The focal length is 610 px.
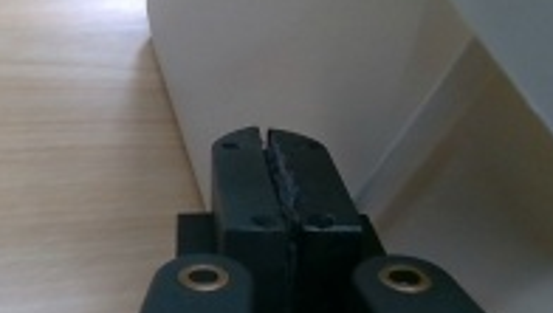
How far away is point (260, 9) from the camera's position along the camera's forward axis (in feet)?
0.447

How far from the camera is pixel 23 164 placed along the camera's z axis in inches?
6.81

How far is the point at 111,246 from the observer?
0.548ft

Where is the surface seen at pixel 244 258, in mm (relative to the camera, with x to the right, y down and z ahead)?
(-4, 14, 82)

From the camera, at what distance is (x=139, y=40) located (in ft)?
0.710

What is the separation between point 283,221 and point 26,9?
16.5 centimetres

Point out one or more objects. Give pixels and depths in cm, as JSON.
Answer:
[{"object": "box", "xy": [283, 4], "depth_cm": 12.3}]

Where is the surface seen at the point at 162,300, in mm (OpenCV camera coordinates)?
(-13, 16, 69)

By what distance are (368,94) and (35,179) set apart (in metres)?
0.112

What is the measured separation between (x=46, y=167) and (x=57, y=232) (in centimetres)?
2.2

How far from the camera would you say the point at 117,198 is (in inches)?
6.94

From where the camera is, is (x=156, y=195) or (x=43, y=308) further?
(x=156, y=195)

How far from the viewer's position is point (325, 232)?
0.082m

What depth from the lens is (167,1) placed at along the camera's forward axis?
19.5 cm

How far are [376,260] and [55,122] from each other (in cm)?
13.6

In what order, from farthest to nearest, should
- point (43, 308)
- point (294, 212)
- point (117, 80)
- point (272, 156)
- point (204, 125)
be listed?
point (117, 80)
point (204, 125)
point (43, 308)
point (272, 156)
point (294, 212)

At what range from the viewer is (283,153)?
10.1 centimetres

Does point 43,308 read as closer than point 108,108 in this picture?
Yes
